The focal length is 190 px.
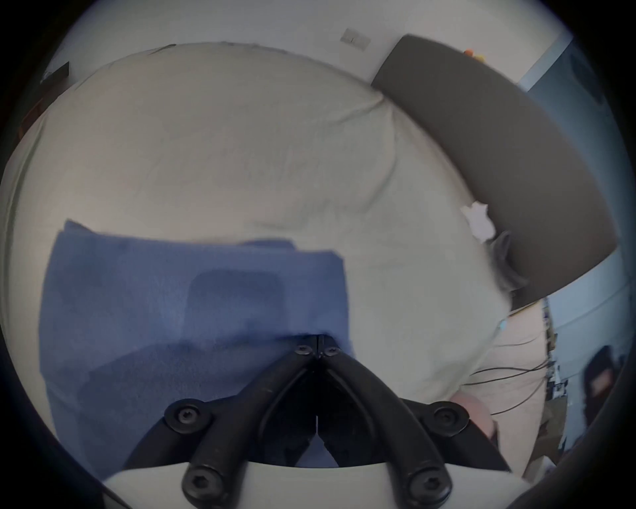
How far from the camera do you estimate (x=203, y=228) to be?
122 mm

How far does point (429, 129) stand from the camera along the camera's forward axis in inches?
24.41

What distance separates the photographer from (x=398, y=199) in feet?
0.802

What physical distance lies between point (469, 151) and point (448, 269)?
0.602 m

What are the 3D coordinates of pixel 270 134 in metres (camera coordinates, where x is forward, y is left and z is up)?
(0.195, 0.059, 0.148)

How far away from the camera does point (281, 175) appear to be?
6.79 inches

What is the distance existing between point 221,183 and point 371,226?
6.02 inches

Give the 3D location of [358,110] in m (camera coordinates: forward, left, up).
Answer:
(0.376, -0.100, 0.363)

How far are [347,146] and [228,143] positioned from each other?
0.173 metres

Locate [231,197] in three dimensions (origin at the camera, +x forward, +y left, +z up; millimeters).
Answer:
(141, 71, 48)

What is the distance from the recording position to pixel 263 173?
16.5 centimetres

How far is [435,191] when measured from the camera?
336mm

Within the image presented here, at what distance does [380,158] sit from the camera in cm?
28.1

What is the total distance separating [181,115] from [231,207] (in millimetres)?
179

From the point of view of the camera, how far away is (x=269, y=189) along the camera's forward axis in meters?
0.160

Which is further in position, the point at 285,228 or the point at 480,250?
the point at 480,250

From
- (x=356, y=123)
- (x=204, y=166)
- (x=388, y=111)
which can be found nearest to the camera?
(x=204, y=166)

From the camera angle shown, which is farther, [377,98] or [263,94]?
[377,98]

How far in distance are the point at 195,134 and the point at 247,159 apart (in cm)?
7.8

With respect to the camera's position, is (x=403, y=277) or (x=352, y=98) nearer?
(x=403, y=277)

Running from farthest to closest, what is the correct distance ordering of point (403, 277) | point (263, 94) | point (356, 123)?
point (356, 123) > point (263, 94) > point (403, 277)

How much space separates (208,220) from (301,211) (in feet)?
0.260

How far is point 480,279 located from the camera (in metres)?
0.293
